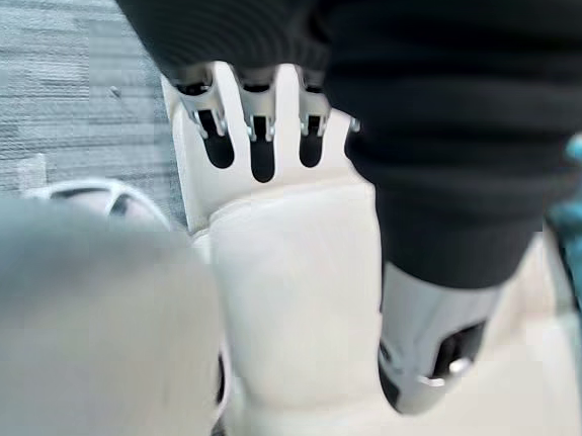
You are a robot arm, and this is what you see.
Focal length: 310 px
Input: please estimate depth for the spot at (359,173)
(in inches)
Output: About 2.6 inches
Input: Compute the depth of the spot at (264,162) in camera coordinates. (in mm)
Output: About 180 millimeters
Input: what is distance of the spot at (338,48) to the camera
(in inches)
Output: About 2.3 inches
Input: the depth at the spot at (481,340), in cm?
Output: About 6.9 centimeters
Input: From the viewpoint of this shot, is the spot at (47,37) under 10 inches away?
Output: No
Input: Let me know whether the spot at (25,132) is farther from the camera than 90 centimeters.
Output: No
